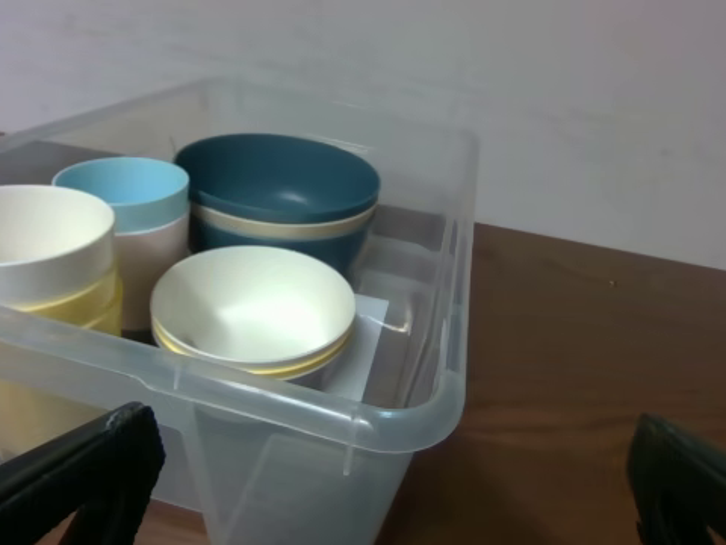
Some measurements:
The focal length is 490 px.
Depth-wise, which is further back, pixel (341, 347) or pixel (581, 189)?
1) pixel (341, 347) 2) pixel (581, 189)
Answer:
2
Depth-wise, which is further back, pixel (581, 438) or pixel (684, 105)?
1) pixel (581, 438) 2) pixel (684, 105)
Answer:
2
Depth-wise, which is further back, pixel (91, 28) or pixel (283, 180)?
1) pixel (91, 28) 2) pixel (283, 180)
Answer:
1
How far away from the viewer does pixel (29, 255) sit?
1) 19 inches 2) 10 inches 3) 5 inches
Answer:
2
Taking depth into account, what's the distance between pixel (91, 28) and pixel (341, 347)?
1) 39 inches 2) 20 inches
Answer:
2
